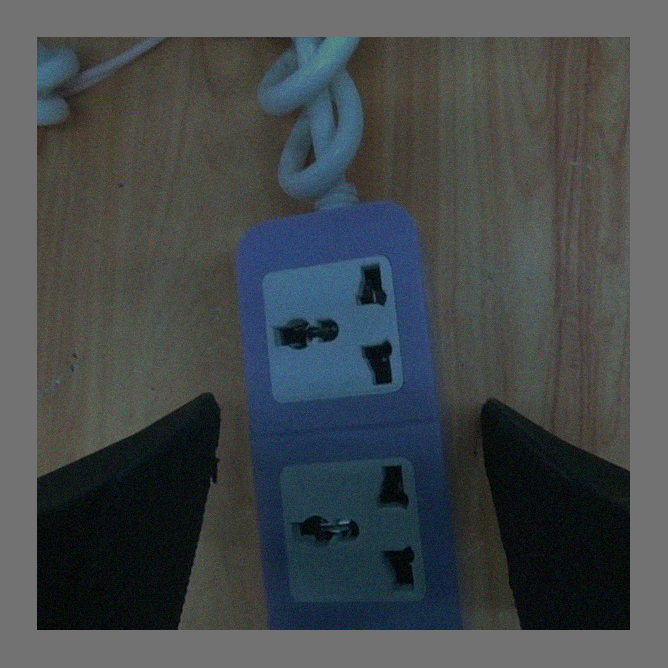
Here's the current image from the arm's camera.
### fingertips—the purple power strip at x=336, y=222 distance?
Right now, the purple power strip at x=336, y=222 is 2.0 in from the gripper tips.

